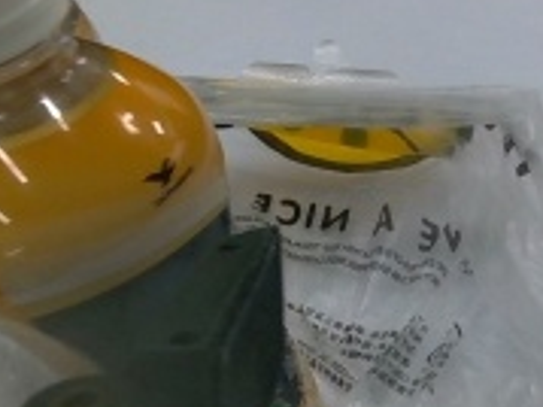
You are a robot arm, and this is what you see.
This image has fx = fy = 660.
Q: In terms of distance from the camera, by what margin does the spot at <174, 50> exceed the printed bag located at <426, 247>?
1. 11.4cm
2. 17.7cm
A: 2. 17.7cm
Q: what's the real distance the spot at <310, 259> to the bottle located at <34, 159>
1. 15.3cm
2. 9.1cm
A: 1. 15.3cm
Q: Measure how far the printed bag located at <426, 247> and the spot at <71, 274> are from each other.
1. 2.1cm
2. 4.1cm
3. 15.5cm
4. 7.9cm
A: 3. 15.5cm
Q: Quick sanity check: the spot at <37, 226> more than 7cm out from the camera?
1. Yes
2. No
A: 1. Yes
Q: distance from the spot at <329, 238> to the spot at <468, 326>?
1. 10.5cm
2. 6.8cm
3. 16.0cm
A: 2. 6.8cm
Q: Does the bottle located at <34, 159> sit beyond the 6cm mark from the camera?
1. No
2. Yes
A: 2. Yes
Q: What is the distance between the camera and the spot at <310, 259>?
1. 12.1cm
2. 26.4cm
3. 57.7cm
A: 2. 26.4cm
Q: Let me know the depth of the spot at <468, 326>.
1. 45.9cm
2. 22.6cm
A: 2. 22.6cm
